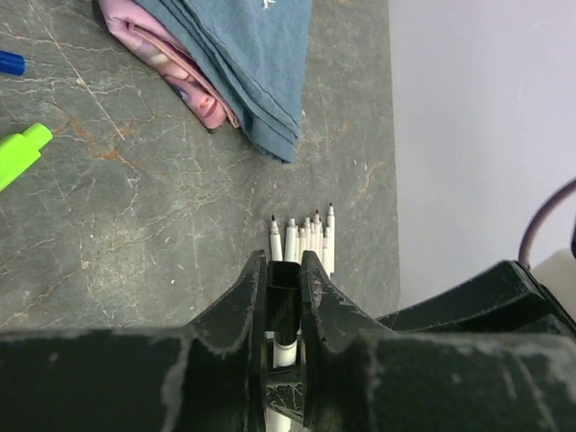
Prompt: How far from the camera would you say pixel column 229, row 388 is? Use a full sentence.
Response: The depth of pixel column 229, row 388 is 53 millimetres.

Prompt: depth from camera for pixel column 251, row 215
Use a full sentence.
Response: From where the picture was taken, pixel column 251, row 215 is about 316 millimetres away.

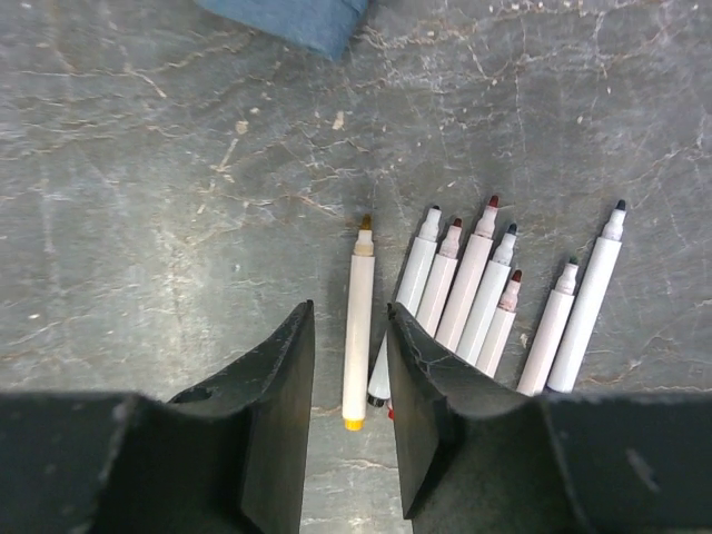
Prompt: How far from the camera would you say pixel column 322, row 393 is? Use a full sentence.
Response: The depth of pixel column 322, row 393 is 183 millimetres.

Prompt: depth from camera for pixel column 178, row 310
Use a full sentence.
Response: From where the picture was taken, pixel column 178, row 310 is about 173 millimetres away.

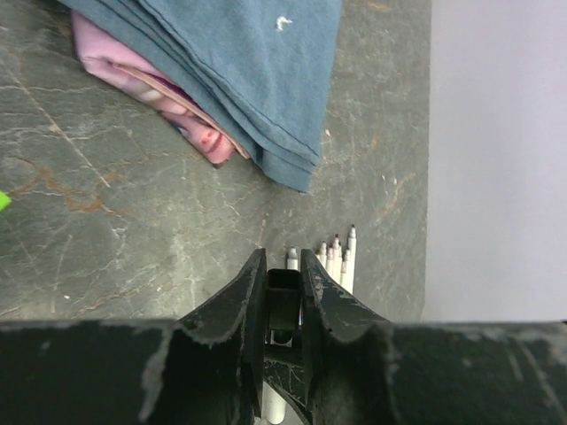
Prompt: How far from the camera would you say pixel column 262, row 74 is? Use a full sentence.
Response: The depth of pixel column 262, row 74 is 206 millimetres.

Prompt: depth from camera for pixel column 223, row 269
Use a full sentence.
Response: From where the picture was taken, pixel column 223, row 269 is about 244 millimetres away.

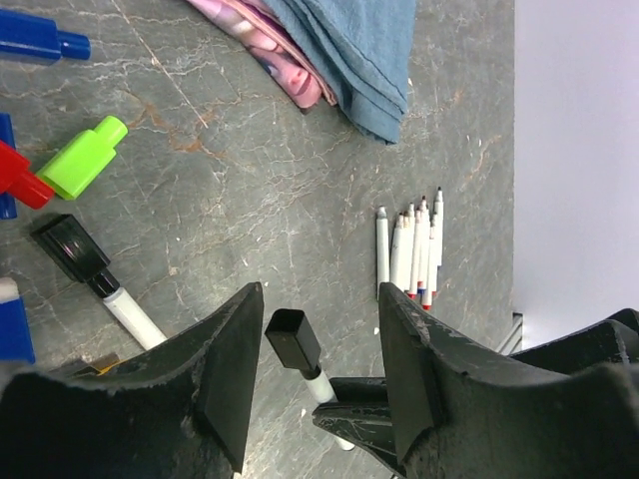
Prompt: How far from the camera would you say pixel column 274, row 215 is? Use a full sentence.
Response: The depth of pixel column 274, row 215 is 230 millimetres.

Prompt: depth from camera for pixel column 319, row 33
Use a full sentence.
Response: From where the picture was taken, pixel column 319, row 33 is about 203 millimetres away.

